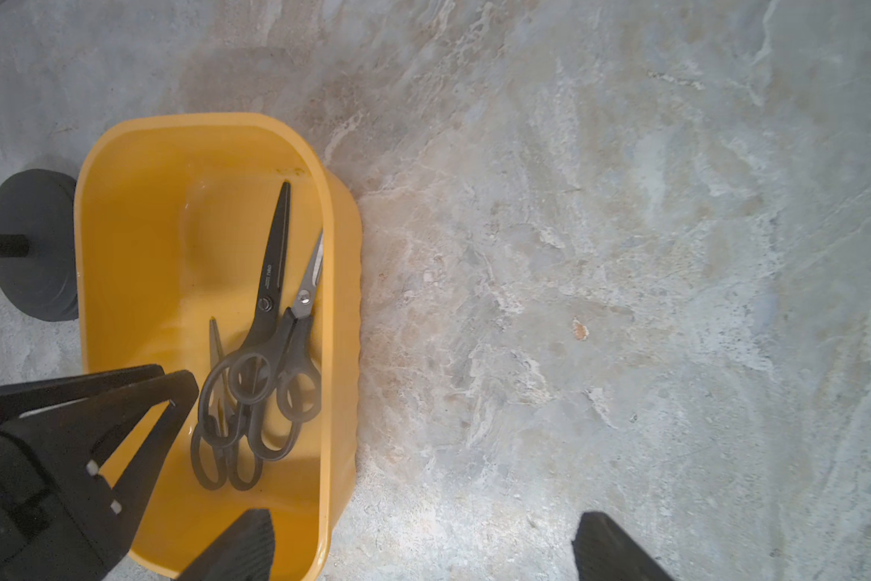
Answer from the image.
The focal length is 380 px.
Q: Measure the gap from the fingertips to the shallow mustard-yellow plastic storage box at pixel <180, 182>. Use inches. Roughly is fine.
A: About 11 inches from the shallow mustard-yellow plastic storage box at pixel <180, 182>.
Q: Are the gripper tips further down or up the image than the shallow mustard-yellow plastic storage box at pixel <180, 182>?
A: In the image, the gripper tips appear further down.
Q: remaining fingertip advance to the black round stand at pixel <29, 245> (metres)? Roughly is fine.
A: Around 0.23 metres forward.
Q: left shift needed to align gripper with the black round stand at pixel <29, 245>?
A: yes
